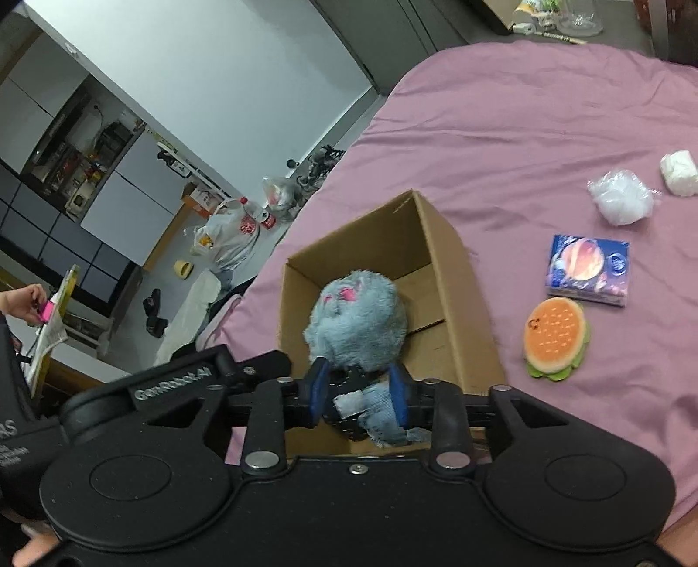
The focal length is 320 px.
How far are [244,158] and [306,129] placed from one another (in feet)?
1.10

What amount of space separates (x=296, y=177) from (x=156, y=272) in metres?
1.50

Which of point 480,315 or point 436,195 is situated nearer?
point 480,315

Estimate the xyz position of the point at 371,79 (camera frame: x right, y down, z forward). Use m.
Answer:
(0.065, -1.104, 1.477)

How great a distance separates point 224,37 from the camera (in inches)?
37.83

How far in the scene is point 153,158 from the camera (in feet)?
6.20

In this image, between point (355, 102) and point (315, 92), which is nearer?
point (315, 92)

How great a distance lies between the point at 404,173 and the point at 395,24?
3.743 feet

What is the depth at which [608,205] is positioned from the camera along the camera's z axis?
0.21 metres

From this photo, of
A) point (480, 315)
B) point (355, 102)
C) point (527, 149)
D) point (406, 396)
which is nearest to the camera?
point (406, 396)

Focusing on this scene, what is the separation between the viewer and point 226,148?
119.5cm

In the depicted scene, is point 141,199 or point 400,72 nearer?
point 400,72

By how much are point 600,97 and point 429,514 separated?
49.4 cm

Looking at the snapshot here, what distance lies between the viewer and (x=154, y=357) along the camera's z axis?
1.53 meters

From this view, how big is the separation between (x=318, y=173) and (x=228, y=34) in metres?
0.76

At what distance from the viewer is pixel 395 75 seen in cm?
136.0

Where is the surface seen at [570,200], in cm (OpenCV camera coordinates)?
(20.9, -8.6, 26.5)

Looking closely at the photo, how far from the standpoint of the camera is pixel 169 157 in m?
1.31

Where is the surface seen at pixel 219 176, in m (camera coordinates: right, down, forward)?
(-0.603, -0.481, 1.262)

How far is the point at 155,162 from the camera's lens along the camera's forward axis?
190.6cm

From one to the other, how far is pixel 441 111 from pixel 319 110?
3.797ft

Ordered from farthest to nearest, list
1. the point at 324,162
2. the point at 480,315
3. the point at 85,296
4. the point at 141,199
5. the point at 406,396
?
the point at 85,296, the point at 141,199, the point at 324,162, the point at 480,315, the point at 406,396

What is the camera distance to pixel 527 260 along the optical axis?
26.9 centimetres
